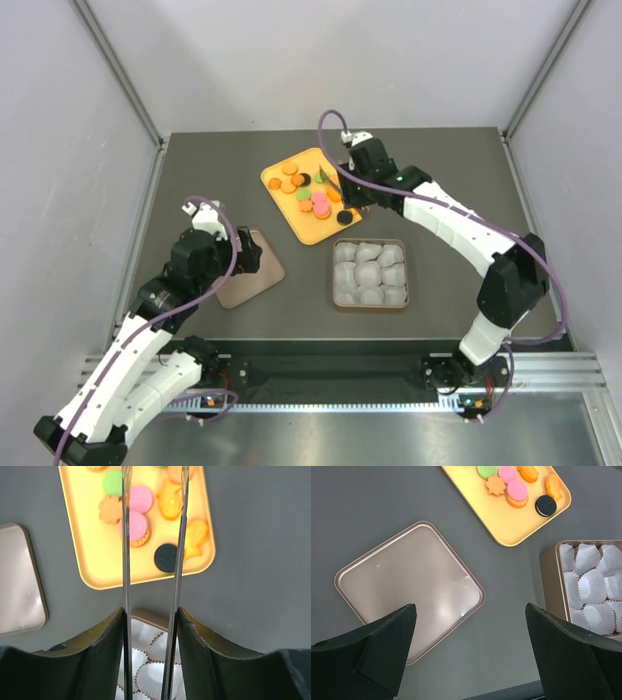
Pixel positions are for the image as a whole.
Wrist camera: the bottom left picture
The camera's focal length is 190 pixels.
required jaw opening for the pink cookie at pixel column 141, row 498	4 centimeters
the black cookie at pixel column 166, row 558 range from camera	30 centimeters
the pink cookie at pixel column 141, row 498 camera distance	30 centimeters
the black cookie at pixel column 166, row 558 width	4 centimeters
